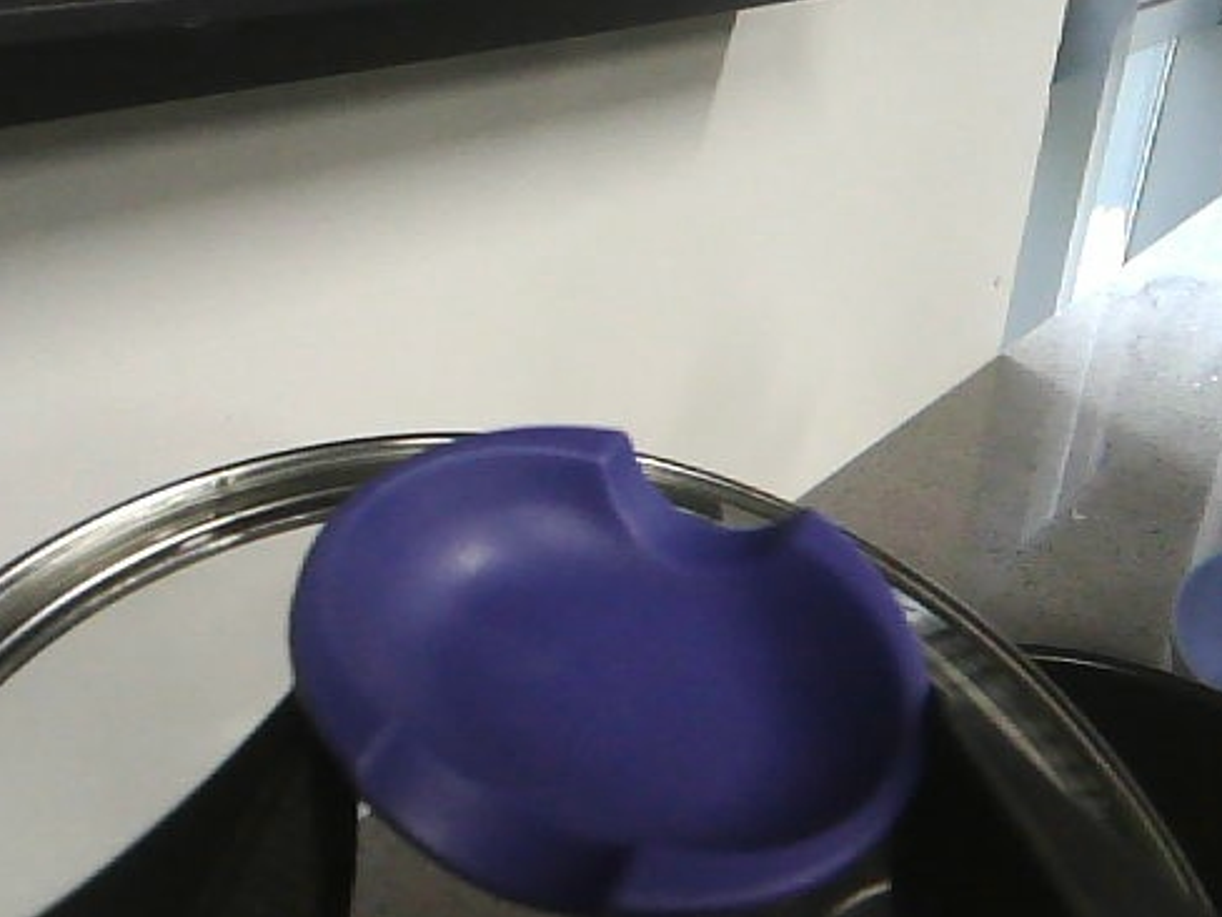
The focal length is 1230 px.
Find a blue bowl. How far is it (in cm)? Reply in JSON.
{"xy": [612, 700], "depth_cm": 11.4}
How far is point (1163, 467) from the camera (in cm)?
77.1
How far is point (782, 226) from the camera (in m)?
0.61
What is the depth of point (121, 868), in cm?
7.8
